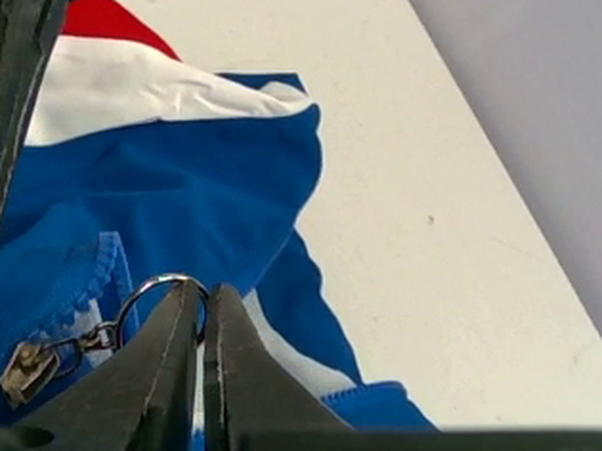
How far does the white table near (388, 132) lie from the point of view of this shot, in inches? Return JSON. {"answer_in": 23.6}
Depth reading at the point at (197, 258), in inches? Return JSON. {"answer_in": 12.6}
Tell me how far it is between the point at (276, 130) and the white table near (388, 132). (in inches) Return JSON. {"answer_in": 9.6}
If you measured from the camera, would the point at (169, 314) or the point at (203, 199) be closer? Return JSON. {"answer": "point at (169, 314)"}
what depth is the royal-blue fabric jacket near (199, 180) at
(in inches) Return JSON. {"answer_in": 13.0}
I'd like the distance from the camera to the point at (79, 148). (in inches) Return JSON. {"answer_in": 12.7}
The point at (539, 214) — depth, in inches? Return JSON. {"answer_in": 28.0}
